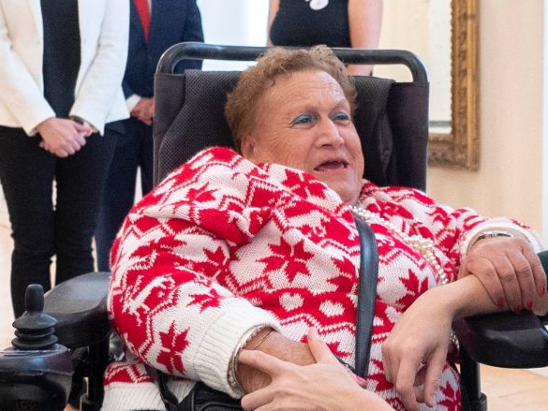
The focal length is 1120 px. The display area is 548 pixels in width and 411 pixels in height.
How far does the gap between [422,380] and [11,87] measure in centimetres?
199

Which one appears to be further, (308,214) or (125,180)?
(125,180)

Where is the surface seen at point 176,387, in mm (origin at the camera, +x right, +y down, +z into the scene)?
(-121, 225, 1382)

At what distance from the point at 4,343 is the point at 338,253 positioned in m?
2.73

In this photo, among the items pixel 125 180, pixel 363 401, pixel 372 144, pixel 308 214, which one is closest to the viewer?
pixel 363 401

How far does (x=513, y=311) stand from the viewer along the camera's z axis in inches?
56.2

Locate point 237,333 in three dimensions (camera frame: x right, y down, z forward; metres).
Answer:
(-0.04, 0.15, 1.28)

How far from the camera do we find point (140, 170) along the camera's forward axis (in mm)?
3729

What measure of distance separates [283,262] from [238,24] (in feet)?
14.0

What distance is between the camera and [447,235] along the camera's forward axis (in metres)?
1.67

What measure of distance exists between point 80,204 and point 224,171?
173 cm

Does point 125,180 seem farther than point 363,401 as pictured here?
Yes

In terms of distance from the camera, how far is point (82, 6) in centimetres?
320

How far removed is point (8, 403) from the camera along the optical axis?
120cm

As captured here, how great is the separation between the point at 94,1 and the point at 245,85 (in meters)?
1.63

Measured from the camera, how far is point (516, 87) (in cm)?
386

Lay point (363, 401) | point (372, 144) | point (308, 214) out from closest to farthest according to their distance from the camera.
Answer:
point (363, 401), point (308, 214), point (372, 144)

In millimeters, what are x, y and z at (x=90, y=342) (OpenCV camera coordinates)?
(-228, 169, 1374)

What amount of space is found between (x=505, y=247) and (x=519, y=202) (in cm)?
246

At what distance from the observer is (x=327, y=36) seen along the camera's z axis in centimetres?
367

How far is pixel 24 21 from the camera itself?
3.18 m

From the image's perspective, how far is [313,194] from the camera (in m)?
1.56
